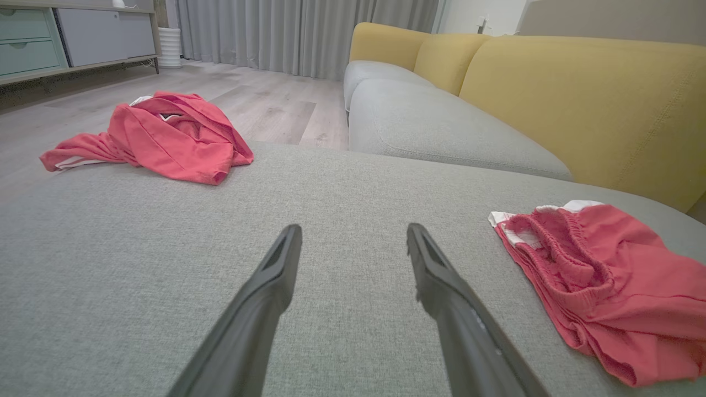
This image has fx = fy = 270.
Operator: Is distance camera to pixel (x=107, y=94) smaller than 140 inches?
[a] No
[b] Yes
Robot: [b]
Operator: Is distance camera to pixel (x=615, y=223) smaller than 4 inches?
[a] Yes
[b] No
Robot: [b]
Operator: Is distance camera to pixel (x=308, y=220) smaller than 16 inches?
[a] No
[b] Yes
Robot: [b]
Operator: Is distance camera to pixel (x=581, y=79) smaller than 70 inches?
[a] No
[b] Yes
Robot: [b]
